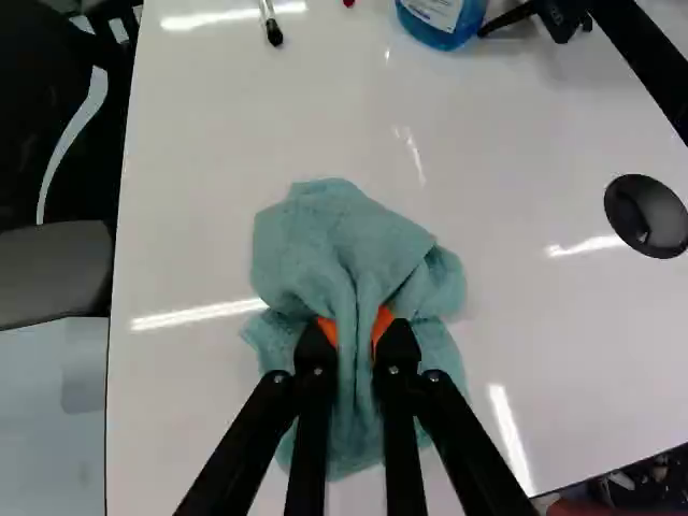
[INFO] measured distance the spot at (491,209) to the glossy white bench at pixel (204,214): 0.273 metres
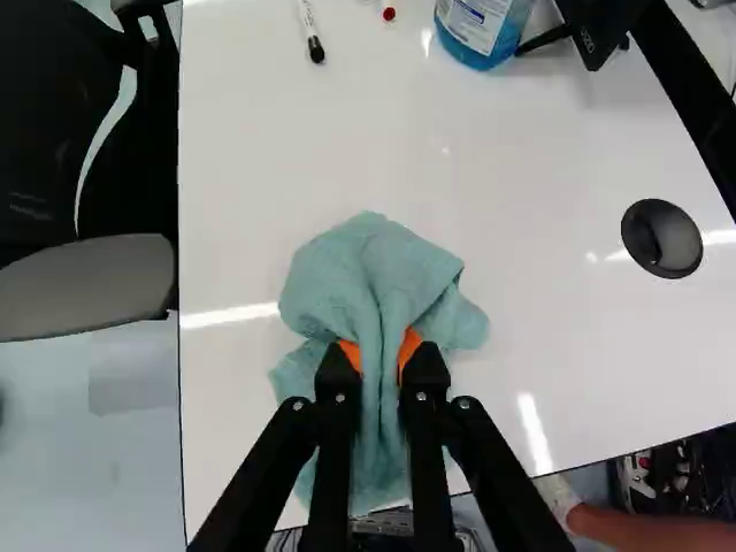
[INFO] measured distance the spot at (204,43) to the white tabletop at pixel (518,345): 0.534 metres
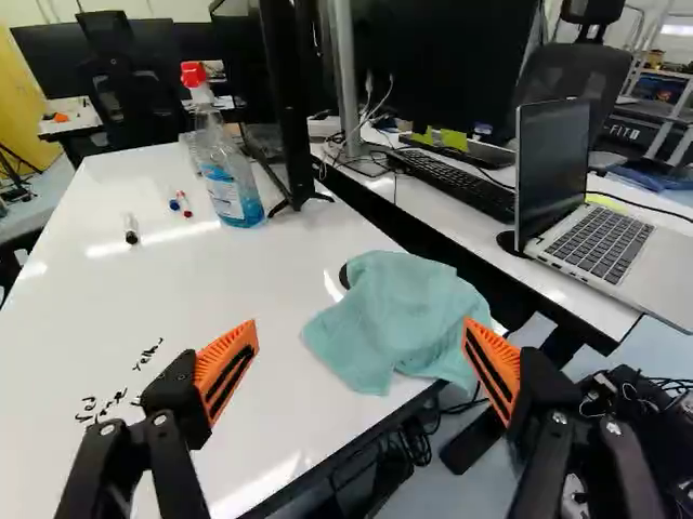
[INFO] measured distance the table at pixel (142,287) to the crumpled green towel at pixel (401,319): 0.395 metres
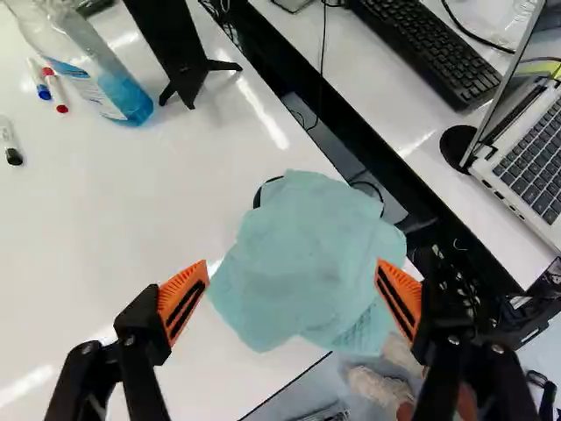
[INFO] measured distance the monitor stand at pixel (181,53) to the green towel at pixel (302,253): 0.282 metres
